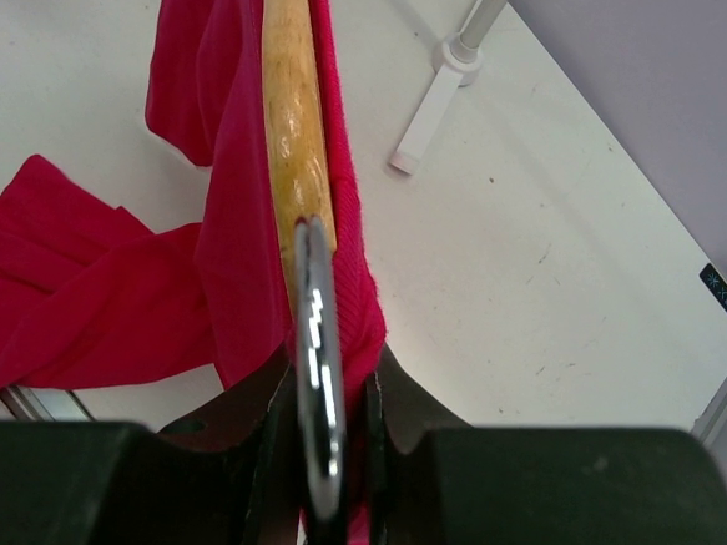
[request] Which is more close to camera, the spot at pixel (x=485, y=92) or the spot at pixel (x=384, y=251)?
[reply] spot at pixel (x=384, y=251)
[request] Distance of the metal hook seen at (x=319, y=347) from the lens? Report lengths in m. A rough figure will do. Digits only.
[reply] 0.09
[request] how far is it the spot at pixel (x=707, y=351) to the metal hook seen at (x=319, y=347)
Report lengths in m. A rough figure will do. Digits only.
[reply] 0.71
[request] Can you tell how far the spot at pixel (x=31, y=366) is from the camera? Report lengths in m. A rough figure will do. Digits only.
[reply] 0.37
